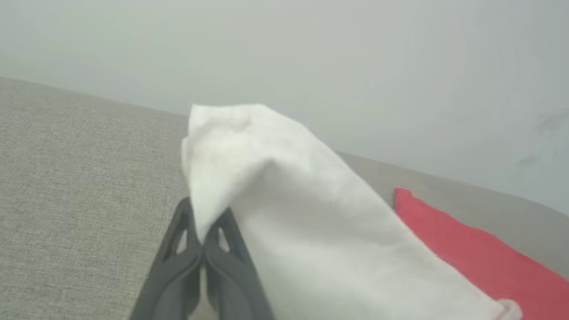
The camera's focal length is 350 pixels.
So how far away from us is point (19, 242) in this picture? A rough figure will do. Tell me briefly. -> 19 cm from the camera.
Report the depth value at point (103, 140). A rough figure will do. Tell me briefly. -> Close to 32 cm.
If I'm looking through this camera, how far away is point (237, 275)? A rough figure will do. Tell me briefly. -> Roughly 7 cm.
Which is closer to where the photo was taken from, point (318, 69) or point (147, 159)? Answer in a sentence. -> Point (147, 159) is nearer the lens.
